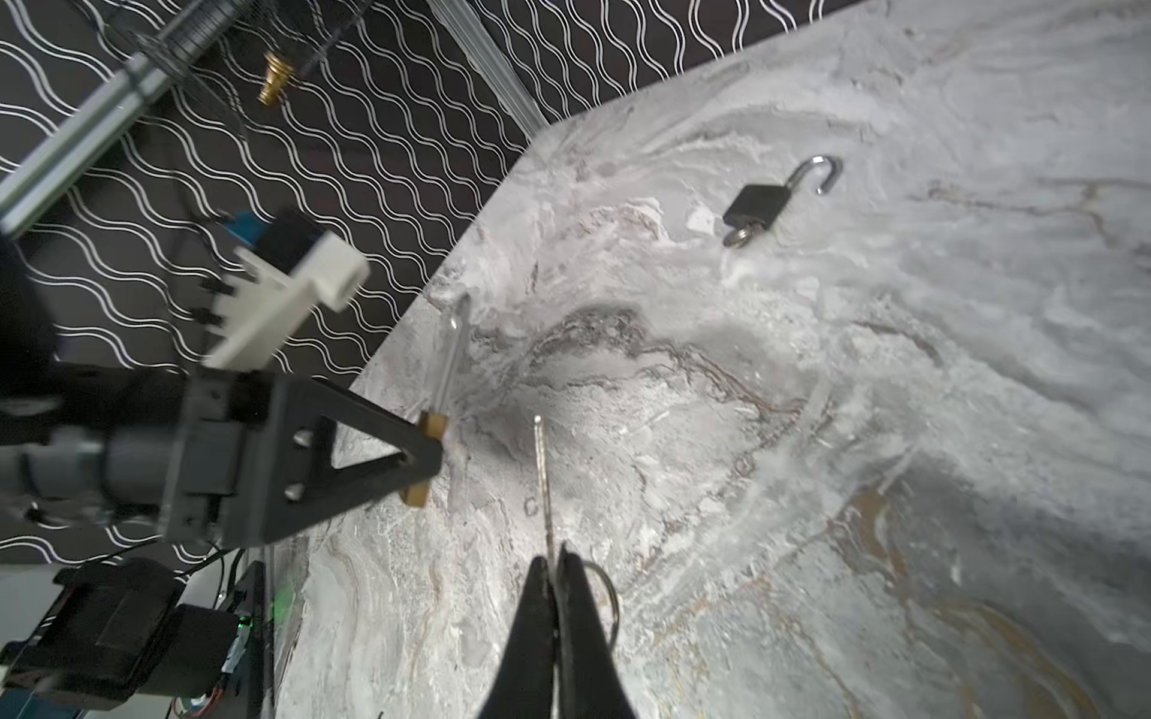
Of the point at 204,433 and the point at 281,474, the point at 204,433 is higher.
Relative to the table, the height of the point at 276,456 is 14.8 cm.
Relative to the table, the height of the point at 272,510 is 13.8 cm.
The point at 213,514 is 15.3 cm above the table.
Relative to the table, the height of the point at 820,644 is 0.0 cm.
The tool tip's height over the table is 11.4 cm.
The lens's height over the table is 19.6 cm.
